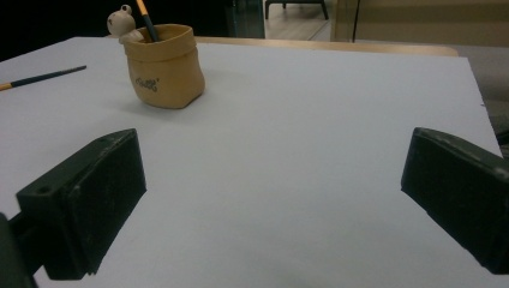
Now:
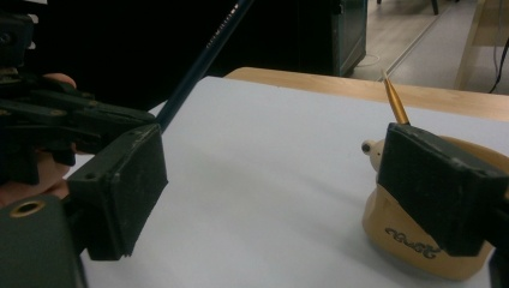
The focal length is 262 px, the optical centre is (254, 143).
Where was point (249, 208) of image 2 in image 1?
[69, 100]
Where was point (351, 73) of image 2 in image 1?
hidden
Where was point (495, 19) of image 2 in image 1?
[345, 17]
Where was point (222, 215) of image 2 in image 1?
[46, 106]
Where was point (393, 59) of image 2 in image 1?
hidden
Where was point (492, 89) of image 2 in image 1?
hidden
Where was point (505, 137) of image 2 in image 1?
[257, 52]
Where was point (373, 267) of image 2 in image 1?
[137, 111]
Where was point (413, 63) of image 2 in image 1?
hidden
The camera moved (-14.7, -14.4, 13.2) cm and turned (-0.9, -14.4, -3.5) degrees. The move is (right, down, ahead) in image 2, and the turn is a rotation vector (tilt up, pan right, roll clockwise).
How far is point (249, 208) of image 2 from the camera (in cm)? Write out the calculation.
In image 1: (69, 100)
Lens distortion: small
Corrected for the turn = (69, 100) rotated by (0.9, 14.4, 3.5) degrees = (157, 93)
Parallax in y = 93 - 208 = -115 px
Pixels from centre = 93 - 143 = -50 px
Depth = (focal length · move down - pixels from centre · move ahead) / parallax = (262 · (-14.4) - (-50) · 13.2) / (-115) = (-3772.8 - (-660)) / (-115) = -3112.8 / (-115) = 27.1 cm
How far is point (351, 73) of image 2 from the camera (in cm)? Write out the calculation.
In image 1: hidden, so can't triangulate
Depth ≈ 196.9 cm
